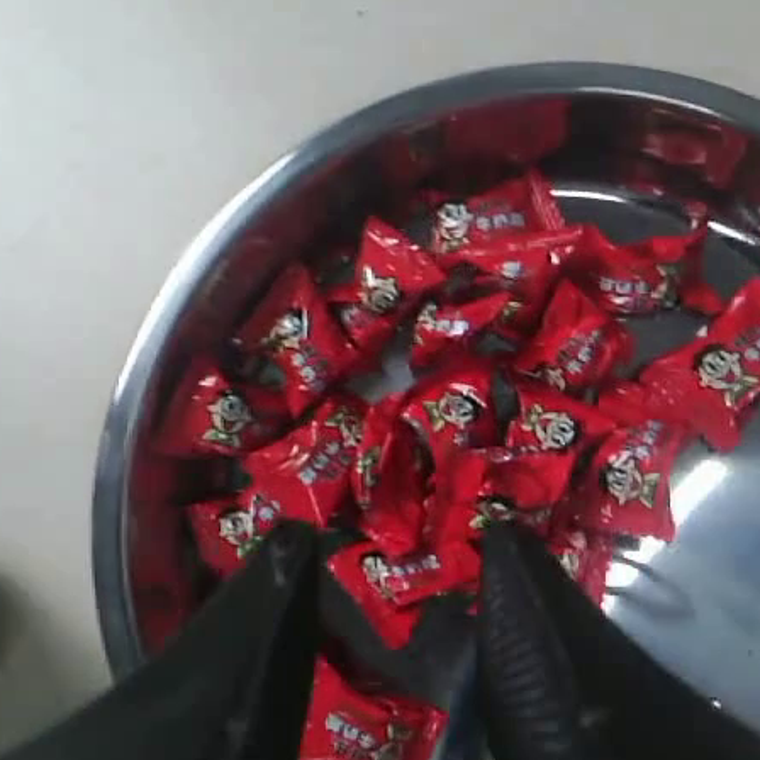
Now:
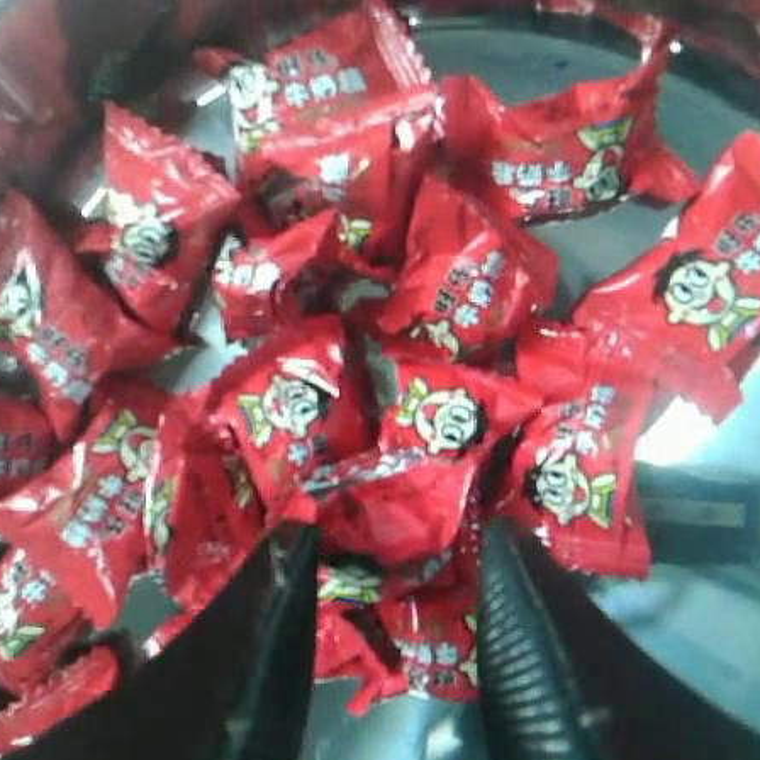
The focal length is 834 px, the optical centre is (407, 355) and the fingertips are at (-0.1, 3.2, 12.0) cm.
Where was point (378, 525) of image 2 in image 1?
[511, 486]
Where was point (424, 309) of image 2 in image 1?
[547, 360]
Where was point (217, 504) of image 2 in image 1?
[403, 466]
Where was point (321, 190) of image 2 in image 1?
[500, 281]
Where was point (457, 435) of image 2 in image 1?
[561, 439]
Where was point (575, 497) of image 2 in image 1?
[632, 487]
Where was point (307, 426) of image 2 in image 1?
[466, 423]
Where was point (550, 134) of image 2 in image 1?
[639, 265]
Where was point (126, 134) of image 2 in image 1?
[377, 234]
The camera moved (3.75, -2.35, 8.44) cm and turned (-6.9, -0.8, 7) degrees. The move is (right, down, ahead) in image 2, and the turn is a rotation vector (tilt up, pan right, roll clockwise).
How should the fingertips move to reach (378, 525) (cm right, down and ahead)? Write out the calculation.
Match in image 1: (511, 486)
Lens distortion: small
Corrected for the turn = (511, 486) rotated by (6.9, 0.8, -7) degrees = (531, 371)
Disparity in y = 371 − 525 = -154 px
Pixels from centre = 371 − 355 = 16 px
Depth = (focal length × move down − pixels from centre × move ahead) ÷ disparity = (834 × (-2.35) − 16 × 8.44) ÷ (-154) = (-1959.9 − 135.04) ÷ (-154) = -2094.94 ÷ (-154) = 13.6 cm
Right of the camera = (x − centre x) × depth ÷ focal length = (378 − 407) × 13.6 ÷ 834 = -0.5 cm
Down from the camera = (y − centre y) × depth ÷ focal length = (525 − 355) × 13.6 ÷ 834 = 2.8 cm
From the fingertips = (right, down, depth) − fingertips = (-0.5, 2.8, 13.6) − (-0.1, 3.2, 12.0) = (-0.4, -0.4, 1.6) cm
Between the fingers? no
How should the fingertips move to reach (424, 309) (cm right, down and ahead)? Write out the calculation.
Match in image 1: (547, 360)
Lens distortion: small
Corrected for the turn = (547, 360) rotated by (6.9, 0.8, -7) degrees = (554, 241)
Disparity in x = 554 − 424 = 130 px
Pixels from centre = 554 − 407 = 147 px
Depth = (focal length × move right − pixels from centre × move ahead) ÷ disparity = (834 × 3.75 − 147 × 8.44) ÷ 130 = (3127.5 − 1240.68) ÷ 130 = 1886.82 ÷ 130 = 14.5 cm
Right of the camera = (x − centre x) × depth ÷ focal length = (424 − 407) × 14.5 ÷ 834 = 0.3 cm
Down from the camera = (y − centre y) × depth ÷ focal length = (309 − 355) × 14.5 ÷ 834 = -0.8 cm
From the fingertips = (right, down, depth) − fingertips = (0.3, -0.8, 14.5) − (-0.1, 3.2, 12.0) = (0.4, -4.0, 2.5) cm
Between the fingers? no
